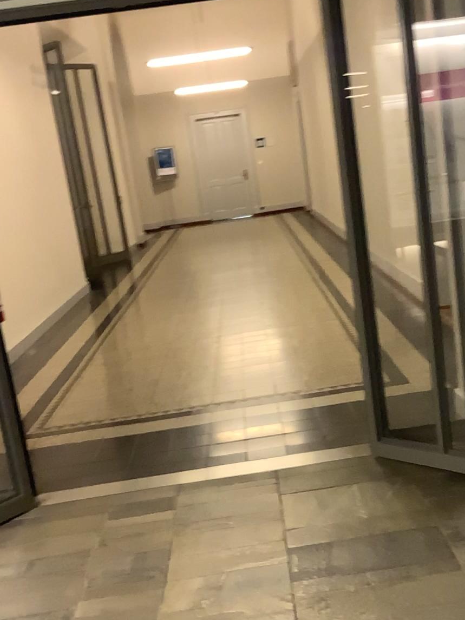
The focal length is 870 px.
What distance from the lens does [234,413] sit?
16.0ft

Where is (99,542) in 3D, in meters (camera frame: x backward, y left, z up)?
(-3.52, 0.54, -0.94)

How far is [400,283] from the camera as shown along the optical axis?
4567mm

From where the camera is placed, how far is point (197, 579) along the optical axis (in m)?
3.08

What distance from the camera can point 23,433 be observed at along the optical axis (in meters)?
4.52

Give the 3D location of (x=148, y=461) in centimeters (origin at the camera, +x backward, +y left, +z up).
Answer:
(-439, 42, -77)

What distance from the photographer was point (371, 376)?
13.0ft

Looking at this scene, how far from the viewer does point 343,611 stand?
2.71m

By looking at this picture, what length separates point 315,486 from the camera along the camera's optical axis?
375 centimetres

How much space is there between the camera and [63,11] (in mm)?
3764

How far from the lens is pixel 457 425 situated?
3705 mm
